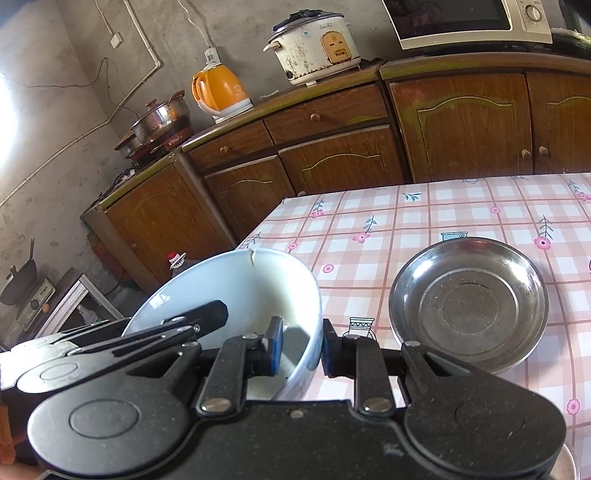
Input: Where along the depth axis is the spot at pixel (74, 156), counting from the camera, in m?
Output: Approximately 1.384 m
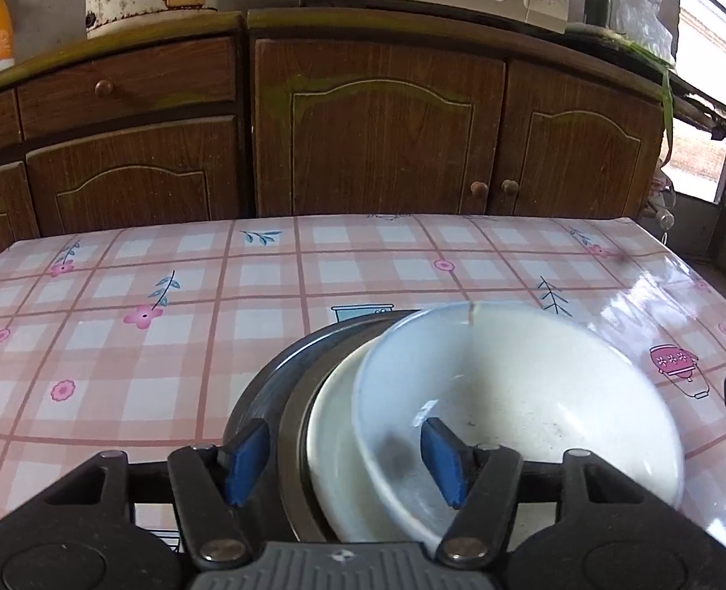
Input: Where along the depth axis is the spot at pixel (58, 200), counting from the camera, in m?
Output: Approximately 0.519 m
